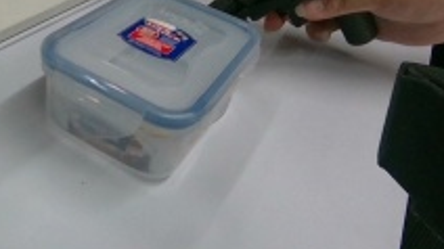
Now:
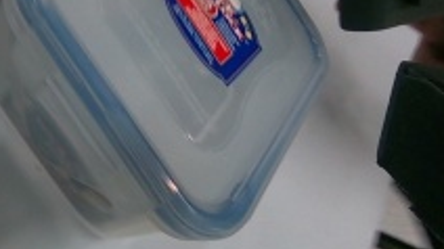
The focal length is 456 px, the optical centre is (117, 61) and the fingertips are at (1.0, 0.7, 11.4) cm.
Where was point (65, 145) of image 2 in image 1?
[95, 119]
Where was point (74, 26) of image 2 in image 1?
[73, 63]
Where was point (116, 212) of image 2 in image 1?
[145, 149]
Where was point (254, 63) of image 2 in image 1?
[193, 49]
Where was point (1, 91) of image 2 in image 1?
[66, 123]
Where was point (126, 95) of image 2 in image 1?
[107, 80]
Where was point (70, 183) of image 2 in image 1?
[119, 150]
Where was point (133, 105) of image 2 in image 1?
[115, 79]
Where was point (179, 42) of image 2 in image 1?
[136, 52]
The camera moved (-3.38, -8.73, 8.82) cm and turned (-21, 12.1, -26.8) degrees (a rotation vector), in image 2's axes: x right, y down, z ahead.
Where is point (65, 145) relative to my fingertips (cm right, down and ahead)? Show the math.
Same point in image 1: (95, 119)
Lens distortion: small
Corrected for the turn = (95, 119) rotated by (21, -12.1, 26.8) degrees = (11, -87)
Shift in y = -87 - 145 = -232 px
Pixels from centre = -87 - 61 = -148 px
Depth = (focal length * move down - pixels from centre * move ahead) / shift = (456 * (-8.73) - (-148) * 8.82) / (-232) = (-3980.88 - (-1305.36)) / (-232) = -2675.52 / (-232) = 11.5 cm
Right of the camera = (x - centre x) * depth / focal length = (65 - 117) * 11.5 / 456 = -1.3 cm
Down from the camera = (y - centre y) * depth / focal length = (145 - 61) * 11.5 / 456 = 2.1 cm
From the fingertips = (right, down, depth) - fingertips = (-1.3, 2.1, 11.5) - (1.0, 0.7, 11.4) = (-2.3, 1.4, 0.1) cm
Between the fingers? maybe
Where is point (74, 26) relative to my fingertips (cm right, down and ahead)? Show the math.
Same point in image 1: (73, 63)
Lens distortion: small
Corrected for the turn = (73, 63) rotated by (21, -12.1, 26.8) degrees = (14, -158)
Shift in y = -158 - 26 = -184 px
Pixels from centre = -158 - 61 = -219 px
Depth = (focal length * move down - pixels from centre * move ahead) / shift = (456 * (-8.73) - (-219) * 8.82) / (-184) = (-3980.88 - (-1931.58)) / (-184) = -2049.3 / (-184) = 11.1 cm
Right of the camera = (x - centre x) * depth / focal length = (74 - 117) * 11.1 / 456 = -1.0 cm
Down from the camera = (y - centre y) * depth / focal length = (26 - 61) * 11.1 / 456 = -0.9 cm
From the fingertips = (right, down, depth) - fingertips = (-1.0, -0.9, 11.1) - (1.0, 0.7, 11.4) = (-2.0, -1.6, -0.3) cm
Between the fingers? maybe
